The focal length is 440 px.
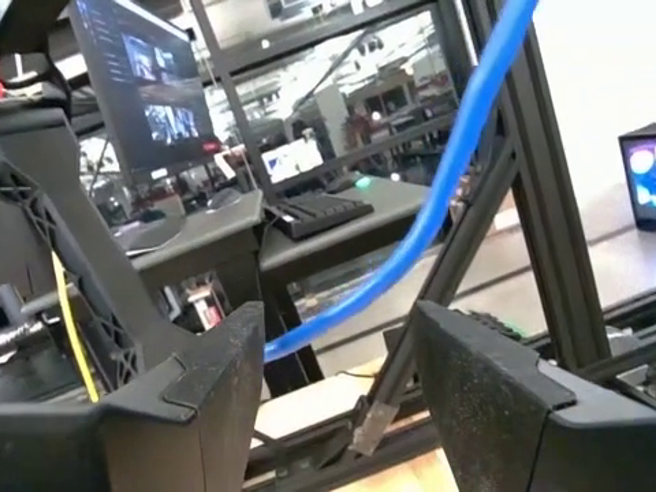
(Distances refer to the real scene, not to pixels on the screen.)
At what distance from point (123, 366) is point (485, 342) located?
356 millimetres

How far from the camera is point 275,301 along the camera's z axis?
0.788 meters

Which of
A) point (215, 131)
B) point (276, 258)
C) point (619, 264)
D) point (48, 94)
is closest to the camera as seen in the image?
point (48, 94)

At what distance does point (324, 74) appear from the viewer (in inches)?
118.83

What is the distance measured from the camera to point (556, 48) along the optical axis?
2613mm

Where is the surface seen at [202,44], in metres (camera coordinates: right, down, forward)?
(-0.794, -1.276, 2.733)

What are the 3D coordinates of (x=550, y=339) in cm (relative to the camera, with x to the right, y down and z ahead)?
(20.1, 8.6, 42.1)

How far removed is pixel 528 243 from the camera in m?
0.394

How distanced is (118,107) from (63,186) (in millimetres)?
443

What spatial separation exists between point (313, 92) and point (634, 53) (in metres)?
1.841

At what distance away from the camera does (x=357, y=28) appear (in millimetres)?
3002

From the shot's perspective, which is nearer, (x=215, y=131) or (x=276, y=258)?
(x=276, y=258)

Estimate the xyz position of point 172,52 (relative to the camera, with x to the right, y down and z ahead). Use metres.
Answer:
(-0.381, -0.474, 1.050)

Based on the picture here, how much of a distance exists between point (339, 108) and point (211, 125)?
77.26 inches

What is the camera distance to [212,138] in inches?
48.61

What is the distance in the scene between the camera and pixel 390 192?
913 millimetres

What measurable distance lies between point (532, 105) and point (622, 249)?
2.176 m

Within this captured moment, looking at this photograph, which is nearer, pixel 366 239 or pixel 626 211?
pixel 366 239

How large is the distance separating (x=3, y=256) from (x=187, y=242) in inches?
79.24

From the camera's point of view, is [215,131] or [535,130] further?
[215,131]

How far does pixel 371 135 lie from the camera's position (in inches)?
123.01

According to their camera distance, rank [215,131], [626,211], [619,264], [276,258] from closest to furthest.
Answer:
[276,258] < [215,131] < [619,264] < [626,211]

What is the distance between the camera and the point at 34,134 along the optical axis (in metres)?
0.342
